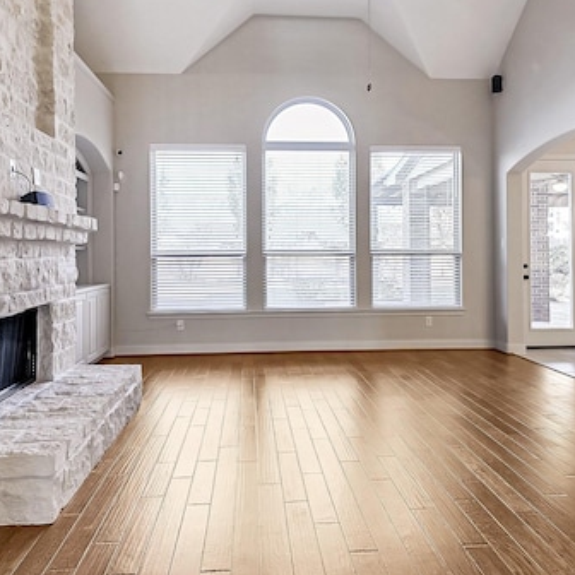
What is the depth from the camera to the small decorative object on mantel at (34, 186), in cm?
393.4
